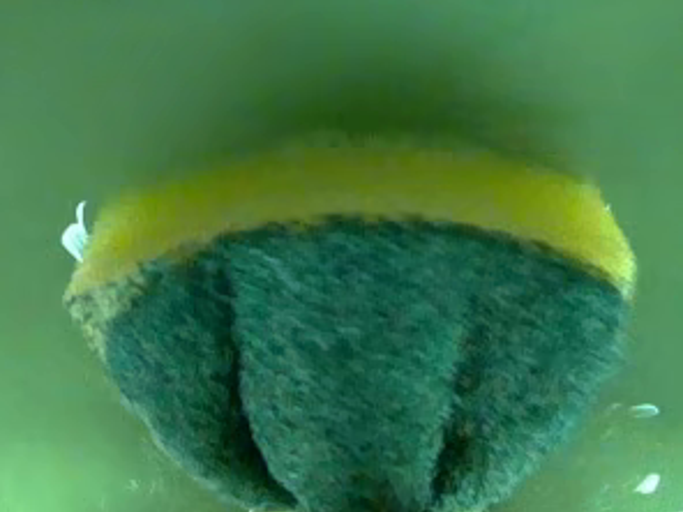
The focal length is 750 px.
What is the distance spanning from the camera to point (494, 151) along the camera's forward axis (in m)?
0.083

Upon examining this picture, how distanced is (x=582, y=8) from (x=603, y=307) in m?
0.031

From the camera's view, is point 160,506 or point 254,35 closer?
point 254,35

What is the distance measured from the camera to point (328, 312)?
2.82 inches

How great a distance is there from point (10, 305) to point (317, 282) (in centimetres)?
4.3

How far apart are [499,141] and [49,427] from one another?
0.218 feet

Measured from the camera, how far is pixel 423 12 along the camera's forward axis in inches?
3.09

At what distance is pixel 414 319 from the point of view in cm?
7.2

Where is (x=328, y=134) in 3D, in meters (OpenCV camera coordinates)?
(-0.001, -0.013, 0.083)

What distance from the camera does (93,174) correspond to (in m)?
0.086

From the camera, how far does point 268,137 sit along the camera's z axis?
0.083 meters

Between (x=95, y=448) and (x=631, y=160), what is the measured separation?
0.075 metres

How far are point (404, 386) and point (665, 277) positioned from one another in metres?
0.036

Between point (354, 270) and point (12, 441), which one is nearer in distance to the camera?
point (354, 270)

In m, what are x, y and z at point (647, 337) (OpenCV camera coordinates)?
(0.038, 0.010, 0.090)

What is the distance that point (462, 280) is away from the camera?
0.071 metres

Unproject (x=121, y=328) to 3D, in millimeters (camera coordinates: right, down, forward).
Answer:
(-22, 7, 75)

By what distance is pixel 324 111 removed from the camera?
0.082 meters

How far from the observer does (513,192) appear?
0.077 meters

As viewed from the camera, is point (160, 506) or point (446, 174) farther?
point (160, 506)

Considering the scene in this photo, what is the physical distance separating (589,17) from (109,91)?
0.170 feet
